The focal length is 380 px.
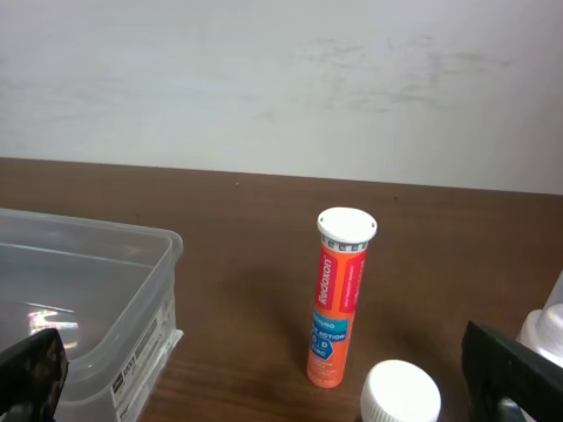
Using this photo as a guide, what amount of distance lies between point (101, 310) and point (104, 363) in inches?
6.31

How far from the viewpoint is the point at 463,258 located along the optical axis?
17.34 inches

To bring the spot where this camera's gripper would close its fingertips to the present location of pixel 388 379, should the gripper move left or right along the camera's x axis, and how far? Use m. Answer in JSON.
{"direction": "right", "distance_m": 0.052}

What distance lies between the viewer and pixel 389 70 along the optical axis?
53.1cm

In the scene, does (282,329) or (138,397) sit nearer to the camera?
(138,397)

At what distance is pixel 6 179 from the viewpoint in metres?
0.57

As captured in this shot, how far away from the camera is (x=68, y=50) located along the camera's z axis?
551 mm

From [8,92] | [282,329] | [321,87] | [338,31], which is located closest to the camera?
[282,329]

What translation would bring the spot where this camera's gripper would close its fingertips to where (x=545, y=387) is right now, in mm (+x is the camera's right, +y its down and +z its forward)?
(52, -5, -28)

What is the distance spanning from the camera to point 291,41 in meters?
0.52

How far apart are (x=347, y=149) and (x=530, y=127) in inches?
9.72

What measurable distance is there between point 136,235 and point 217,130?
348mm

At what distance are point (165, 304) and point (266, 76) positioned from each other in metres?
0.39

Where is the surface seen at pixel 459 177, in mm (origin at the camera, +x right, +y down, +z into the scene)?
(266, -50, 596)

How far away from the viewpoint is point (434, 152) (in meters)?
0.58

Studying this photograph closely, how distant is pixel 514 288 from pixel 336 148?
29.8 cm

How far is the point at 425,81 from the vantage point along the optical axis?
1.754 feet

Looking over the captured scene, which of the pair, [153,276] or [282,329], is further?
[282,329]

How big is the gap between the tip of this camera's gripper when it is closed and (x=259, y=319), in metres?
0.25

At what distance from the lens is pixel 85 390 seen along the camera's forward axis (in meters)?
0.18

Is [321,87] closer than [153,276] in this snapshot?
No

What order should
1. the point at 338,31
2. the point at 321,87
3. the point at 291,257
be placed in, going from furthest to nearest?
the point at 321,87 > the point at 338,31 > the point at 291,257

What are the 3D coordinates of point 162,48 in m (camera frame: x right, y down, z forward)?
(-0.174, -0.238, 0.540)

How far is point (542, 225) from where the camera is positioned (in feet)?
1.70

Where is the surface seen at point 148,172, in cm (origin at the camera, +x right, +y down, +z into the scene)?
(-22.1, -6.3, 61.3)

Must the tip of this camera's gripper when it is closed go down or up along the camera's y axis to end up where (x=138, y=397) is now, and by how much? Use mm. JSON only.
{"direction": "down", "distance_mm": 89}
